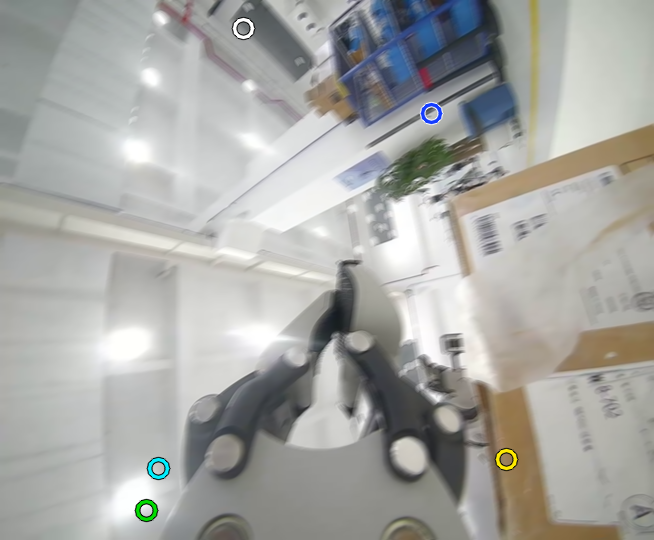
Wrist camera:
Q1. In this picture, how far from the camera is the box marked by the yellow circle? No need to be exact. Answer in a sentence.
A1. The image puts the box marked by the yellow circle at a depth of 14 cm.

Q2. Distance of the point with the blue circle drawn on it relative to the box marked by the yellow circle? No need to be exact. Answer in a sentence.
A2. The 3D distance between the box marked by the yellow circle and the point with the blue circle drawn on it comes to 345 cm.

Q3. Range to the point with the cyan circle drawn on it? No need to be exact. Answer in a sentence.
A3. The point with the cyan circle drawn on it is at a depth of 284 cm.

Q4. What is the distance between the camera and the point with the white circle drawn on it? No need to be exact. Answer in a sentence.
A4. The point with the white circle drawn on it is at a depth of 445 cm.

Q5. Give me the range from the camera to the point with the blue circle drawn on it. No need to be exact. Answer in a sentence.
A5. By my estimate, the point with the blue circle drawn on it is 277 cm from the camera.

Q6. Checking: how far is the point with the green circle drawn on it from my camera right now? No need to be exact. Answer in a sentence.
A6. Measured from the camera, the point with the green circle drawn on it is 264 cm away.

